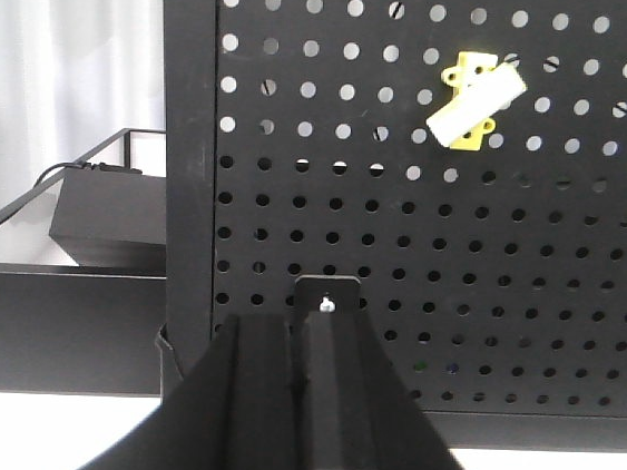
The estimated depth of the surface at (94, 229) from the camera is 27.8 cm.
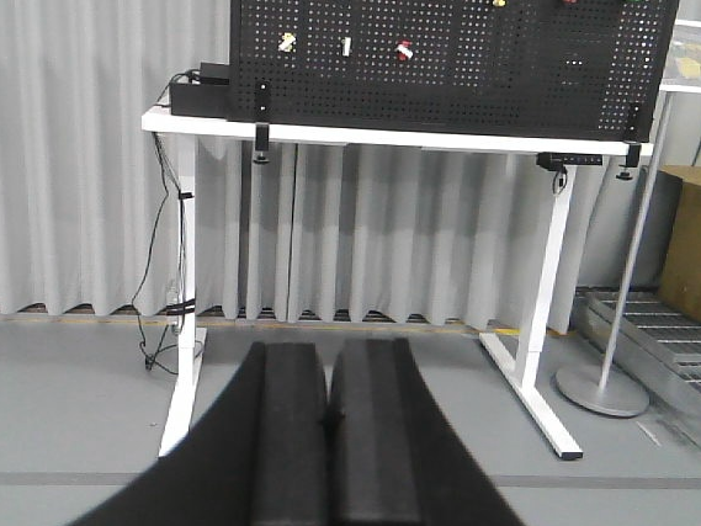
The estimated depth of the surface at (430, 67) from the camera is 131.9 cm.
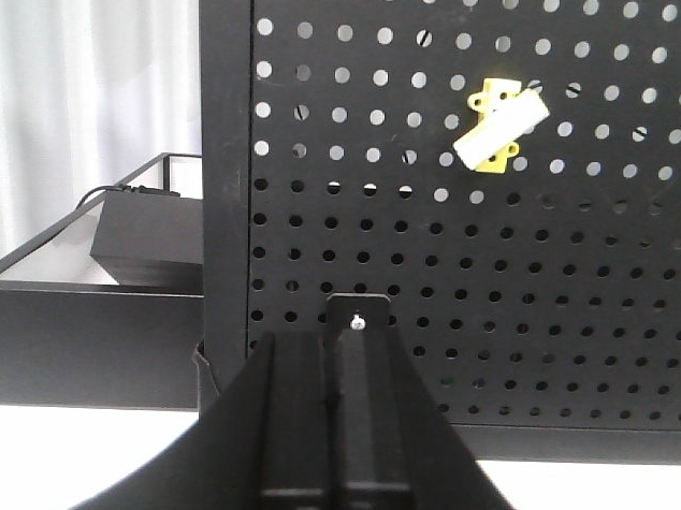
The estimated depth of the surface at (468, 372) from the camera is 26.3 cm.
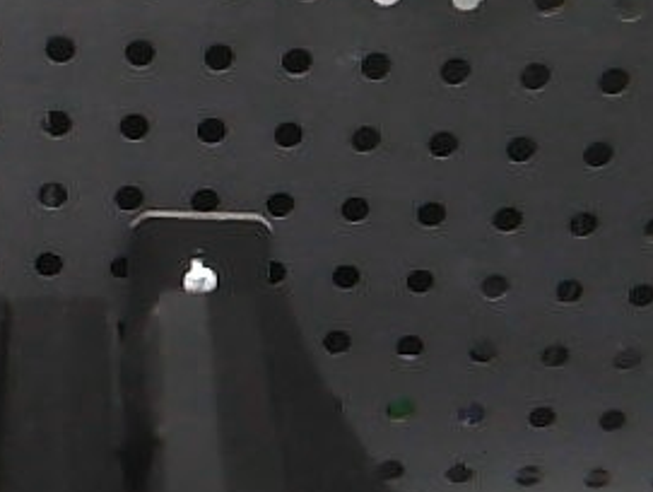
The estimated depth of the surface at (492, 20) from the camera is 23.5 cm.
